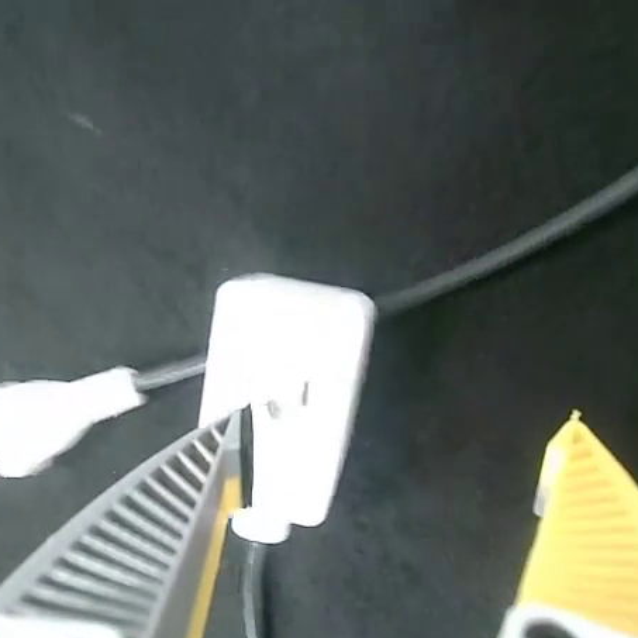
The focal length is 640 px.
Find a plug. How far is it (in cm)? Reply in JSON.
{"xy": [31, 421], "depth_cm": 16.3}
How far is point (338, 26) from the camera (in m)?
0.144
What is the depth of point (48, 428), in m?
0.163
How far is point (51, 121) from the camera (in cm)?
16.5
